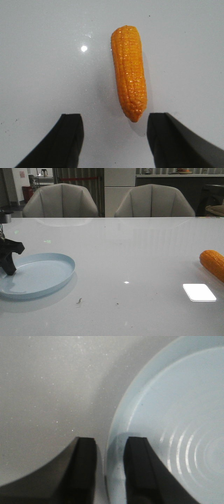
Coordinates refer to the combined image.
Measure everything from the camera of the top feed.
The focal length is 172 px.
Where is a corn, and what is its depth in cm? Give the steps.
Position in the image: (129, 77)
Endpoints: (124, 25), (134, 122)
Size in pixels = √((134 - 124)² + (122 - 25)²) = 98 px
True size ≈ 13.2 cm
Distance from the camera = focal length · true size / size in pixels = 172 · 13.2 / 98 = 23.2 cm
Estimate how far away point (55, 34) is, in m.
0.30
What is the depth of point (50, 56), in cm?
28.6
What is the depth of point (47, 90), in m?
0.27
